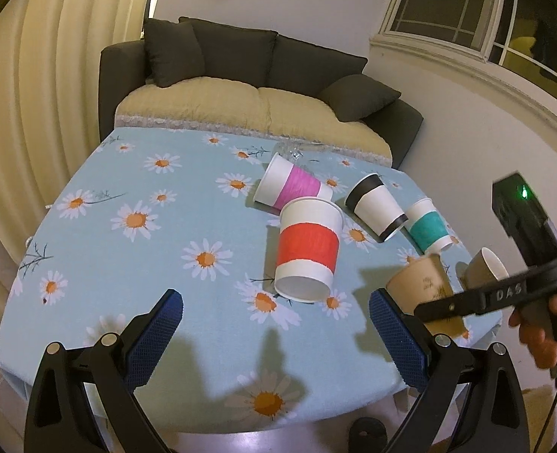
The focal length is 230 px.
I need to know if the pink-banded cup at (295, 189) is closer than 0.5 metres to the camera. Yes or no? yes
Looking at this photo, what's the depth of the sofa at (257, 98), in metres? 0.869 metres
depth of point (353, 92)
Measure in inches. 36.4 inches
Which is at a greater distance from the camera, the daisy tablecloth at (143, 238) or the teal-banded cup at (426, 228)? the teal-banded cup
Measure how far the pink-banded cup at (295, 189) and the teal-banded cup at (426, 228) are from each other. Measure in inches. 9.3 inches
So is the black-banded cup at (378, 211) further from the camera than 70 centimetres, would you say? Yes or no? no
